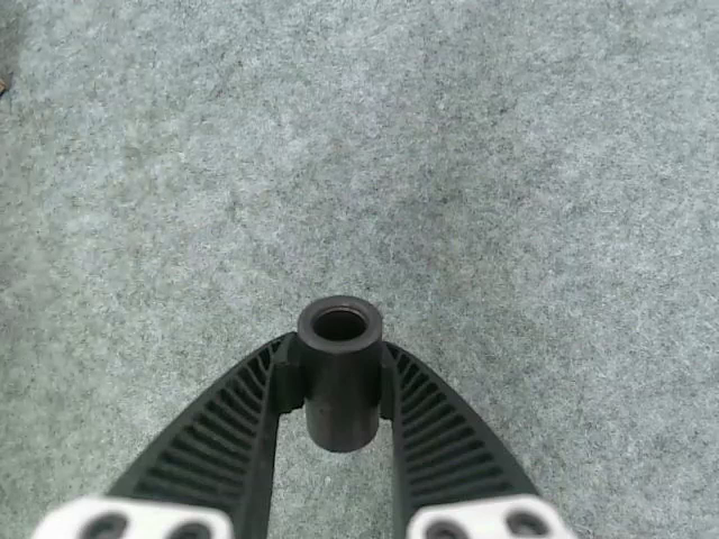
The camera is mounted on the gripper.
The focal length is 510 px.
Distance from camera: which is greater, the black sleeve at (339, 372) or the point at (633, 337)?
My answer is the point at (633, 337).
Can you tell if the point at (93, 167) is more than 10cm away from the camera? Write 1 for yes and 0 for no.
1
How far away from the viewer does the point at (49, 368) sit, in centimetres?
About 25.1cm from the camera.
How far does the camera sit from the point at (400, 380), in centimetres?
11.5cm or so.
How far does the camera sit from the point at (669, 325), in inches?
Somewhere near 9.0in.
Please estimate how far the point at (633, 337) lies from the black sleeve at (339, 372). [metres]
~0.166m
